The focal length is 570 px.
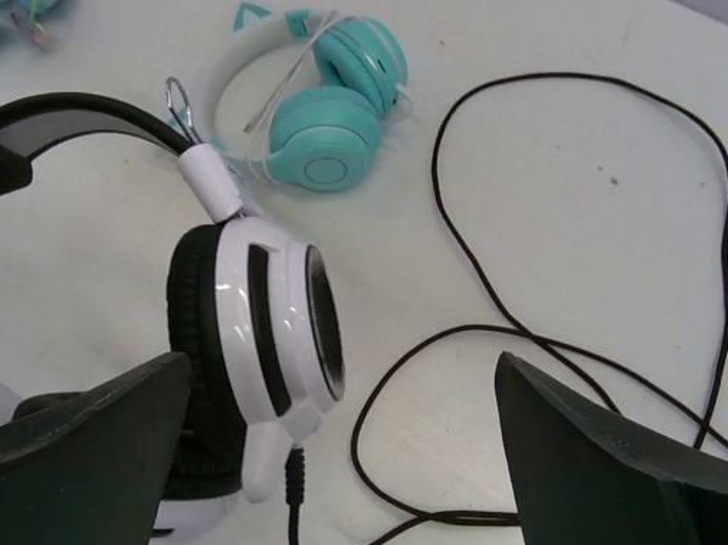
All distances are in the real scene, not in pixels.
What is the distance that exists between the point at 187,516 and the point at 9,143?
0.183 metres

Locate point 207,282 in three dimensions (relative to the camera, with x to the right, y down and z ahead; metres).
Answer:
(-0.056, 0.004, 0.201)

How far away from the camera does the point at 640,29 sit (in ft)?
1.792

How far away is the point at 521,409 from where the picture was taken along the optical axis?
127 millimetres

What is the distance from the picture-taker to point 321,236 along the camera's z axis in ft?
1.536

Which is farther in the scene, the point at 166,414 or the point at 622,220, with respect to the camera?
the point at 622,220

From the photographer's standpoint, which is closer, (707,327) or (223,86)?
(707,327)

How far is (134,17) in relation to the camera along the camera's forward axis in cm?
57.3

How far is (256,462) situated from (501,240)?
1.031 ft

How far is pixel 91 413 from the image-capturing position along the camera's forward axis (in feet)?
0.325

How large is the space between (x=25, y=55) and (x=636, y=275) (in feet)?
1.962

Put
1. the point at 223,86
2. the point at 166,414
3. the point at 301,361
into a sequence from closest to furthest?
1. the point at 166,414
2. the point at 301,361
3. the point at 223,86

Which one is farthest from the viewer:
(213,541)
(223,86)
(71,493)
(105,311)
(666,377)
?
(223,86)

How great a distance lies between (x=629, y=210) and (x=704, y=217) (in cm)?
6.1

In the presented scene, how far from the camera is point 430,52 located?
543 mm

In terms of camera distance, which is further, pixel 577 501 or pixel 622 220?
pixel 622 220

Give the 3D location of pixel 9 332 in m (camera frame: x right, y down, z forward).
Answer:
(-0.282, 0.048, 0.443)

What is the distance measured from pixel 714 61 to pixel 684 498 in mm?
589

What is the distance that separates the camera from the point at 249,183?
19.34 inches

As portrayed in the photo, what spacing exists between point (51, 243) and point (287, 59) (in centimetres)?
26.9

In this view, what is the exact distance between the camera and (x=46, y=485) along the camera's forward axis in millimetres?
82

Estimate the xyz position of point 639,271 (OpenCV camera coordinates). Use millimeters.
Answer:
(219, -1, 447)

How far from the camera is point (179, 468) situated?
0.208 meters
